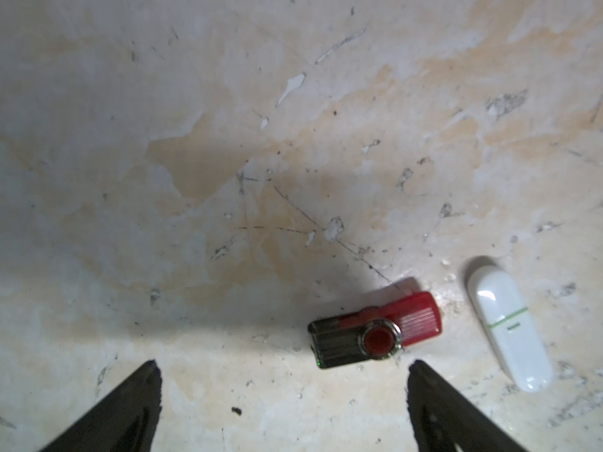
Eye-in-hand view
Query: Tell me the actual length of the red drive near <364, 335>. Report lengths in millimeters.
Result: 55 millimeters
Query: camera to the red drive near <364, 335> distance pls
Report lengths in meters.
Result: 0.106 meters
